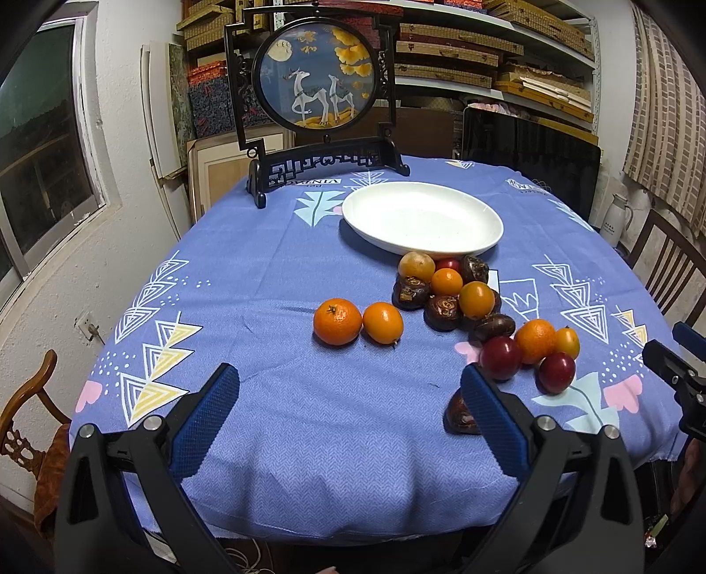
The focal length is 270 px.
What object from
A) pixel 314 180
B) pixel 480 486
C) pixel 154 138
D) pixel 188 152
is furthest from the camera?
pixel 188 152

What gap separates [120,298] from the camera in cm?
92.5

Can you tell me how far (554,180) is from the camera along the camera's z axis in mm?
1140

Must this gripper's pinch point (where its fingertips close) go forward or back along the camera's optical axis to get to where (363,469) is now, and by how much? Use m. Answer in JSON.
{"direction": "forward", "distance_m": 0.023}

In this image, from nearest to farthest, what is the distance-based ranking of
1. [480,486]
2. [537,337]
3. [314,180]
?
[480,486] → [537,337] → [314,180]

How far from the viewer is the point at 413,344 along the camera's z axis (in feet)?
0.821

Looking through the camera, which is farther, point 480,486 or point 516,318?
point 516,318

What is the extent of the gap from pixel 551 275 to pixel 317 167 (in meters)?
0.552

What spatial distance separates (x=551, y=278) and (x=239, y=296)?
1.410 ft

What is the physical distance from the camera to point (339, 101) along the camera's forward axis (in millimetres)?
524

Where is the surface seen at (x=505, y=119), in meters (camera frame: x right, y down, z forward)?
(0.786, -0.864, 1.002)

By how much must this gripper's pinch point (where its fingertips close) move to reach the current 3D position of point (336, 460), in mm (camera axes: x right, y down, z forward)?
(-9, 82, 30)

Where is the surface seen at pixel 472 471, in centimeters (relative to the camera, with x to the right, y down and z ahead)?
(8.7, 12.7, 14.5)

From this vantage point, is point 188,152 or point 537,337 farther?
point 188,152

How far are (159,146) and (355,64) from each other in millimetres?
1199

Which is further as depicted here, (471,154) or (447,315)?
(471,154)

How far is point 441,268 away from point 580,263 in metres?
0.295

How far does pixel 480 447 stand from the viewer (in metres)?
0.163

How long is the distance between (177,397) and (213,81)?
1669 millimetres

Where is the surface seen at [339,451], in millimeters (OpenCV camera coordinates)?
(-7, 113, 167)

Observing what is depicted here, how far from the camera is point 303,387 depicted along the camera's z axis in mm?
216

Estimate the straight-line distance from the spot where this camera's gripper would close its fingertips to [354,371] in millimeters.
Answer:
104

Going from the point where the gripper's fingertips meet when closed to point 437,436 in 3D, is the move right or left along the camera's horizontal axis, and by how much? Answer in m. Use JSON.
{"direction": "right", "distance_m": 0.067}

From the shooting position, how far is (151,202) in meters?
1.084

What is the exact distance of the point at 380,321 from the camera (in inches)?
9.53

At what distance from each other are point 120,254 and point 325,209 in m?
1.114

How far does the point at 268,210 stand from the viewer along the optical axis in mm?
500
